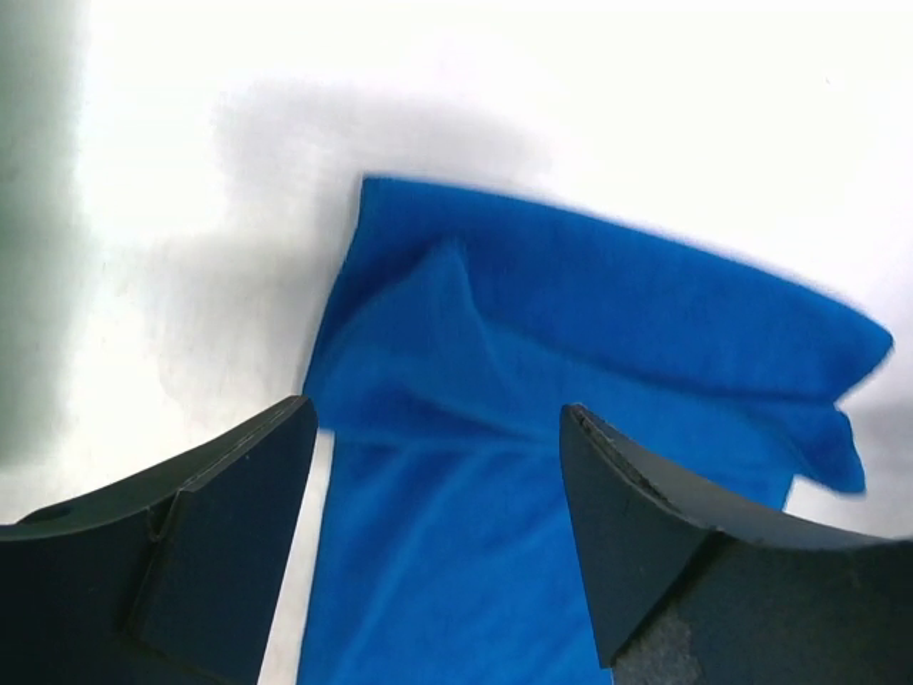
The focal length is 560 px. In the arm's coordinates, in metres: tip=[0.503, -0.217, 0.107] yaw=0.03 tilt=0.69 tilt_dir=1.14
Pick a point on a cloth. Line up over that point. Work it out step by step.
Cloth: at (482, 310)
Going straight down, the gripper lands at: (379, 345)
Gap right in the picture ≈ 0.046 m
Gap up in the picture ≈ 0.009 m
Picture right, in the arm's axes = (cos(yaw), sin(yaw)) = (cos(0.03), sin(0.03)) = (1.000, 0.030)
Picture up, in the arm's axes = (-sin(yaw), cos(yaw)) = (-0.030, 1.000)
Move = gap right × picture right + gap up × picture up = 0.046 × (1.000, 0.030) + 0.009 × (-0.030, 1.000) = (0.046, 0.010) m
New position = tip + move = (0.503, -0.217) + (0.046, 0.010) = (0.549, -0.207) m
Length of the move = √(0.046² + 0.010²) = 0.047 m
Lined up before the move (within 0.02 m)? 0.047 ≥ 0.02, so no
